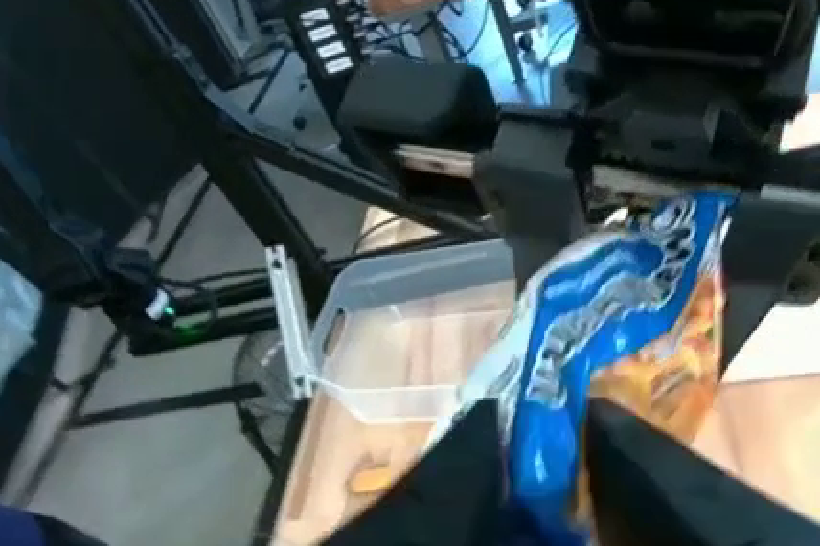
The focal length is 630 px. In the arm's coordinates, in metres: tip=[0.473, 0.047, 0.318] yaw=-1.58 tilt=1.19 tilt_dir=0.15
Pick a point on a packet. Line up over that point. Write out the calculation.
Packet: at (610, 334)
Where the gripper would land: (554, 432)
Offset right in the picture ~ 0.013 m
Offset up in the picture ~ 0.016 m
Picture right, in the arm's axes = (cos(yaw), sin(yaw)) = (cos(-1.58), sin(-1.58)) = (-0.009, -1.000)
Picture up, in the arm's axes = (-sin(yaw), cos(yaw)) = (1.000, -0.009)
Move = offset right * picture right + offset up * picture up = 0.013 * (-0.009, -1.000) + 0.016 * (1.000, -0.009) = (0.016, -0.013) m
New position = tip + move = (0.473, 0.047) + (0.016, -0.013) = (0.489, 0.034) m
Distance to move = sqrt(0.016**2 + (-0.013)**2) = 0.021 m
Lined up already (within 0.02 m)? 0.021 >= 0.02, so no
